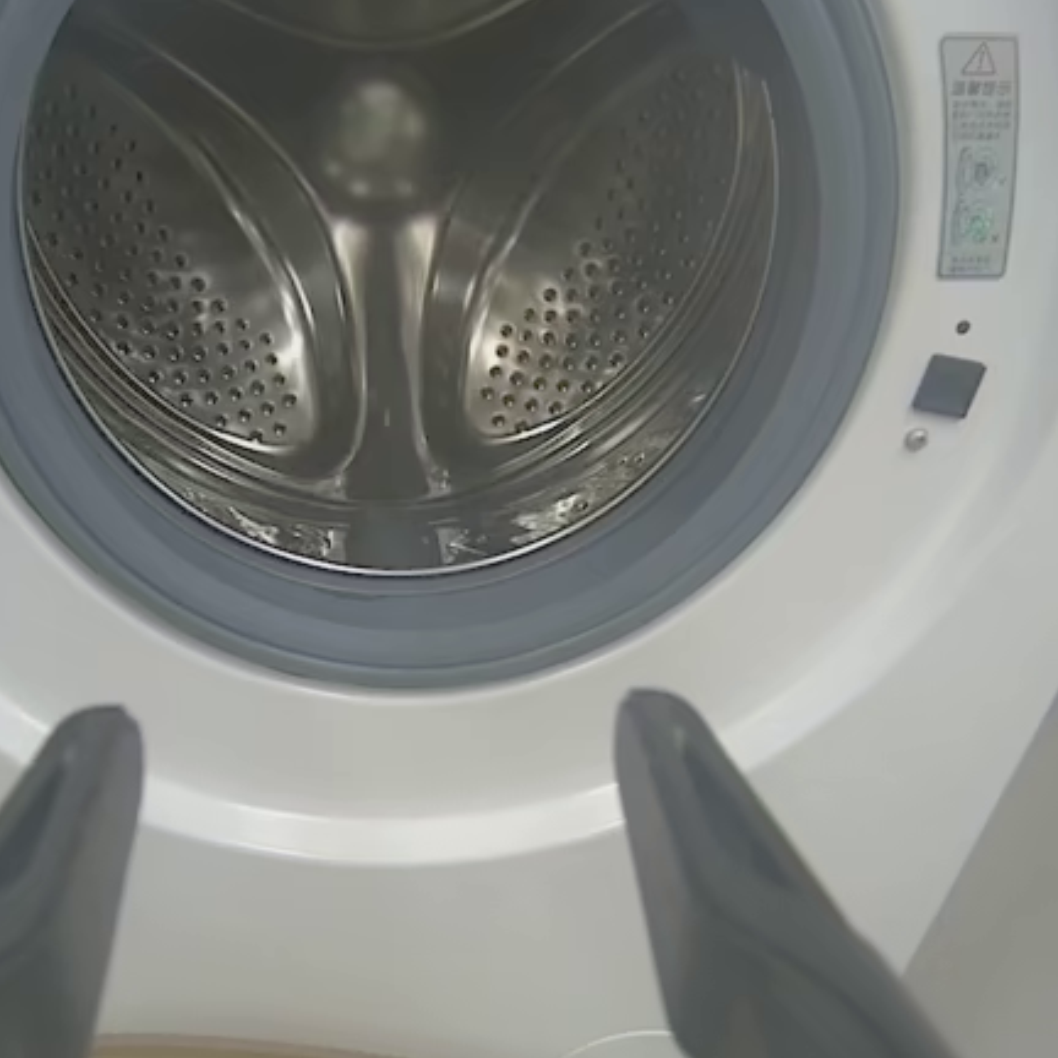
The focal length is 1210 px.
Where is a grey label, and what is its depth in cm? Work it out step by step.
Position in the image: (983, 57)
Edge pixels: (977, 278), (980, 35)
Span in the image = sqrt((980 - 977)**2 + (278 - 35)**2) = 243 px
True span ~ 7.9 cm
Distance from the camera = focal length * true span / span in the image = 1210 * 7.9 / 243 = 39.3 cm
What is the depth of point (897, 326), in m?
0.415
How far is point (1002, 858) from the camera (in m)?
0.930
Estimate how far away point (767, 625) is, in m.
0.469
